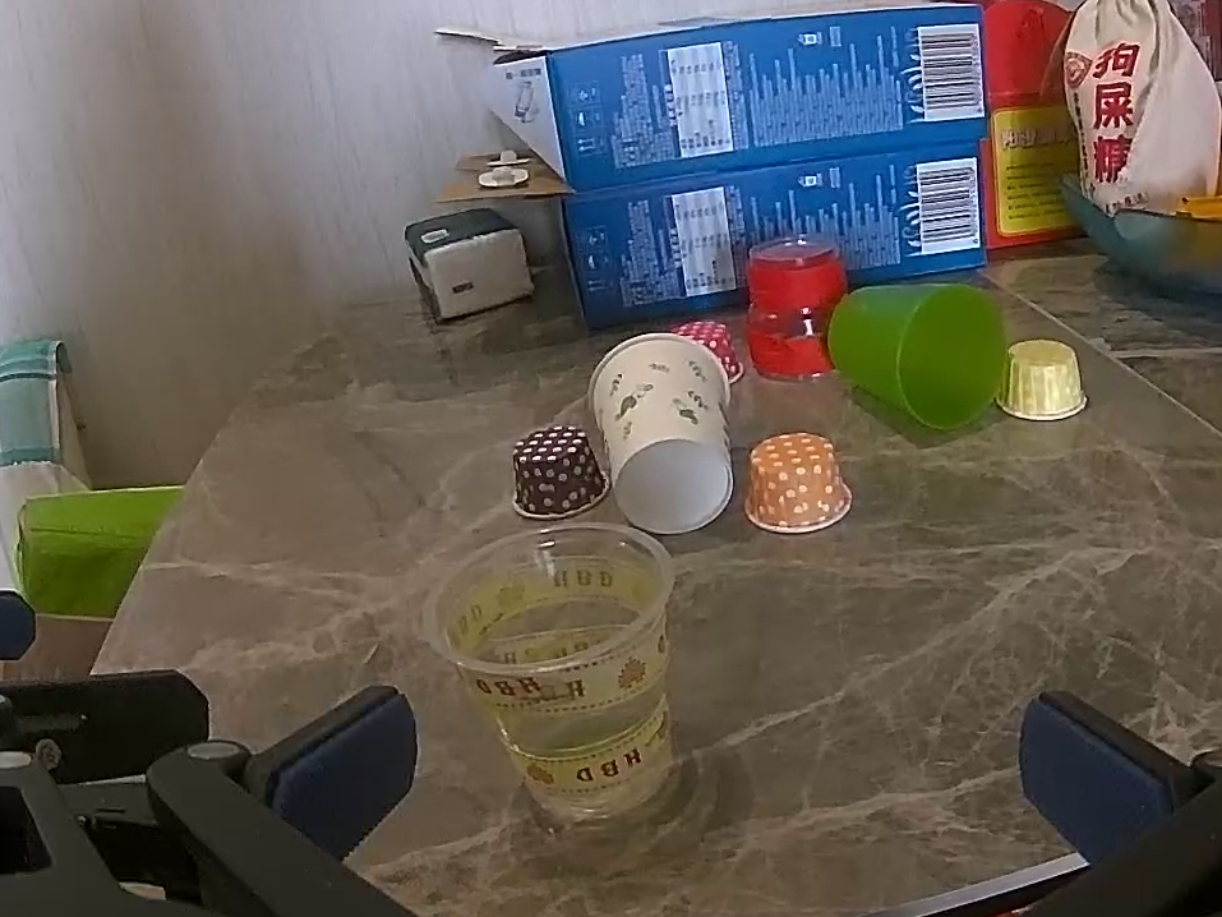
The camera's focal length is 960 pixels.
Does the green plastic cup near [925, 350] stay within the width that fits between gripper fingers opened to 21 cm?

Yes.

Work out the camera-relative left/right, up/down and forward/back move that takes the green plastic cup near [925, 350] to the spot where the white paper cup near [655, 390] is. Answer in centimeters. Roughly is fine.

Left by 13 cm, then down by 2 cm, then back by 4 cm.

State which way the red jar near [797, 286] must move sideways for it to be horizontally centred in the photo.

Left.

